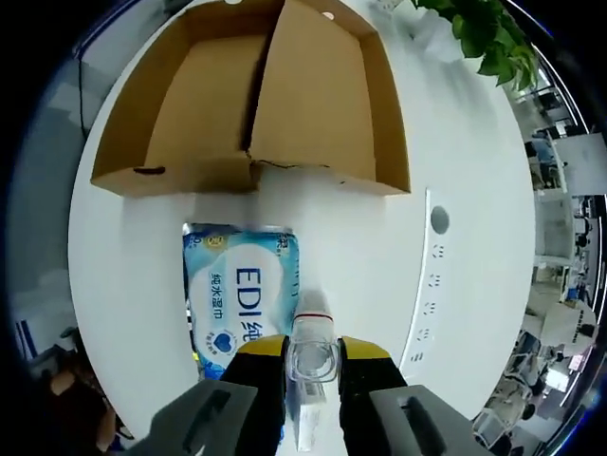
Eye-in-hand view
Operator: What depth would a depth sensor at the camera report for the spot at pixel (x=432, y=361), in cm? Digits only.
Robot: 26.3
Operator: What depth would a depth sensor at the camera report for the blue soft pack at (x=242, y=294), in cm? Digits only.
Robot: 13.5
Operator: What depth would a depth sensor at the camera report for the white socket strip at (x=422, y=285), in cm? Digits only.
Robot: 24.4
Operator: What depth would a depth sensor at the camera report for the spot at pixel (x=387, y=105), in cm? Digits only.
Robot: 19.2
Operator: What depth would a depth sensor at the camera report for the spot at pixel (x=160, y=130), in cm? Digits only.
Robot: 16.2
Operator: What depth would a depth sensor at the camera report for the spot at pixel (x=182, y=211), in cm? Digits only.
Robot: 18.0
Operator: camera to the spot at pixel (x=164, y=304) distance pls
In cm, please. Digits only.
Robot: 17.8
